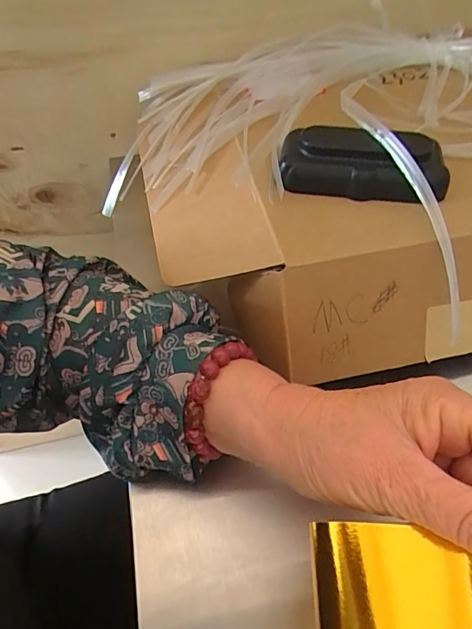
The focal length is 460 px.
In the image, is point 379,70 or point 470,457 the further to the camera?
point 379,70

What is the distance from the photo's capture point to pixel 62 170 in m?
0.470

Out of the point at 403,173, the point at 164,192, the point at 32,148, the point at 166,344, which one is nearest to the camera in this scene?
the point at 166,344

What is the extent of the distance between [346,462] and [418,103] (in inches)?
11.31

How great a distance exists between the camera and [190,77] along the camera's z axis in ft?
1.267

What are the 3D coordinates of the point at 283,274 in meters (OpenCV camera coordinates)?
(0.028, -0.023, 0.271)

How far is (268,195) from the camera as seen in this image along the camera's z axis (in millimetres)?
297

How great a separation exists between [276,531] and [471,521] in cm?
13.1

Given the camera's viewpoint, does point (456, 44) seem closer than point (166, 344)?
No

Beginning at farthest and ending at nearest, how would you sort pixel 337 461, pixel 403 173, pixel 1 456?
1. pixel 1 456
2. pixel 403 173
3. pixel 337 461

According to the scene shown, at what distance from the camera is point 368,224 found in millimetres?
286

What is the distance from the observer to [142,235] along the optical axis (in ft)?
1.820

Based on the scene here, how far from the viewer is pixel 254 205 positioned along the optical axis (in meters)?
0.292

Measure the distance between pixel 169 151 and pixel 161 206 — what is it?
0.167ft

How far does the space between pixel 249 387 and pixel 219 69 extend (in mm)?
280

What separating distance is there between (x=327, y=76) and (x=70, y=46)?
0.683 feet

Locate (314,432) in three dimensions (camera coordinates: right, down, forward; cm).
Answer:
(3.5, 5.2, 20.4)

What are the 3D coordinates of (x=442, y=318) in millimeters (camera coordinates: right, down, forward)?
(134, 3, 300)

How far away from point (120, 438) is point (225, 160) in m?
0.203

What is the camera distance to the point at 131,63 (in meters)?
0.405

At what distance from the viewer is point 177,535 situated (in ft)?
0.881

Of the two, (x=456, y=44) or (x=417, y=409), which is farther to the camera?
(x=456, y=44)

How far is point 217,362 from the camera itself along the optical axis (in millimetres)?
243
